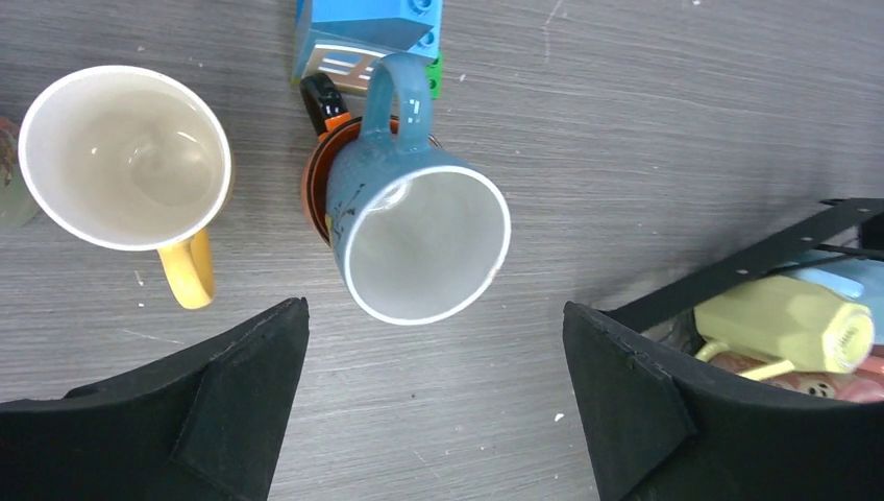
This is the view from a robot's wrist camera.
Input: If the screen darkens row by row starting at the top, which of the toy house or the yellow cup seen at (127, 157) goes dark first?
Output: the toy house
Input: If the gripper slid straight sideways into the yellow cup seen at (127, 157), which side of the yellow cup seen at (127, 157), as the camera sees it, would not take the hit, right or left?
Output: left
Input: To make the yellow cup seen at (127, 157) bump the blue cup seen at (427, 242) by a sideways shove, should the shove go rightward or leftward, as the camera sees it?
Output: rightward
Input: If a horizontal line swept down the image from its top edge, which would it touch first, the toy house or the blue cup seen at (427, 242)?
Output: the toy house
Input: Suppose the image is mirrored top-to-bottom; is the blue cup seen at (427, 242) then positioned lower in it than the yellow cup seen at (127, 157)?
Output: no
